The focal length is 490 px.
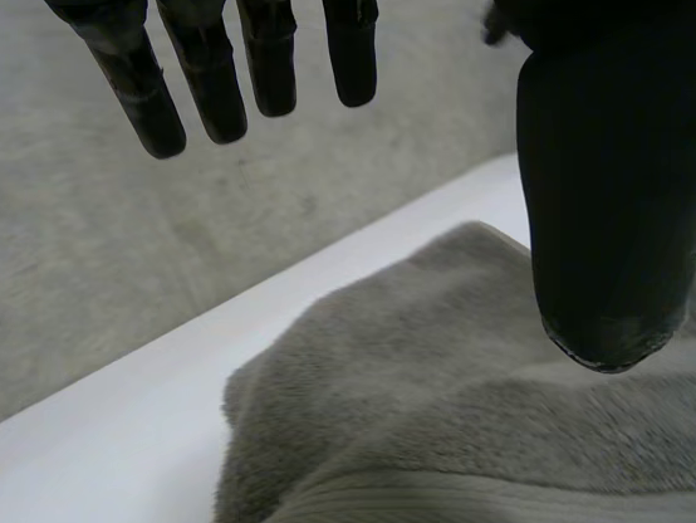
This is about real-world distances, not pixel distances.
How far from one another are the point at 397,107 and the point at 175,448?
666 mm

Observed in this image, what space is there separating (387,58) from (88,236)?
547 millimetres

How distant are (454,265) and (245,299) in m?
0.353

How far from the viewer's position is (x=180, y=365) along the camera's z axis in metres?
0.523

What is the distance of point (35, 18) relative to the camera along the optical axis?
1.825 feet

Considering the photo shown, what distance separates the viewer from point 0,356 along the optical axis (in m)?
0.555

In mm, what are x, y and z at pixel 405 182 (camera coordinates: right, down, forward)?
(101, -138, 865)

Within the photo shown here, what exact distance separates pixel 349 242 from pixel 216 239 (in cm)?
19.9

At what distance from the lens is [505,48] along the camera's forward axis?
3.284ft

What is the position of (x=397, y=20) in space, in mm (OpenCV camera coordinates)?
(86, -416, 841)

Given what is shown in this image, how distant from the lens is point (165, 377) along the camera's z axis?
0.505m

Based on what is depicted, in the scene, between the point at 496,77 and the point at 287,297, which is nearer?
the point at 287,297

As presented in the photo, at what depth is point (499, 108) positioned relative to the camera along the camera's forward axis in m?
0.996

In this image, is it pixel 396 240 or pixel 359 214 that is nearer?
pixel 396 240

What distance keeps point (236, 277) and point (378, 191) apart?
0.284m

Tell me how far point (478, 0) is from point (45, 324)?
0.921 meters

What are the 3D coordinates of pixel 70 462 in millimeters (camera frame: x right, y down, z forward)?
(-225, 163, 406)

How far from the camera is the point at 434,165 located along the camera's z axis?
35.51 inches

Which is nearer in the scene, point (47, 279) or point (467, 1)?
point (47, 279)

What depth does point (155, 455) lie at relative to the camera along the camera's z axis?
365mm

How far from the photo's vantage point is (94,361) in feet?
1.989

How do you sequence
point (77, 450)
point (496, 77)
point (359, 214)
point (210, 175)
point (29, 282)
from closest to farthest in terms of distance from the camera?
1. point (77, 450)
2. point (29, 282)
3. point (210, 175)
4. point (359, 214)
5. point (496, 77)

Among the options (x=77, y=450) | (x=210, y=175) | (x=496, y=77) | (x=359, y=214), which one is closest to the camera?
(x=77, y=450)
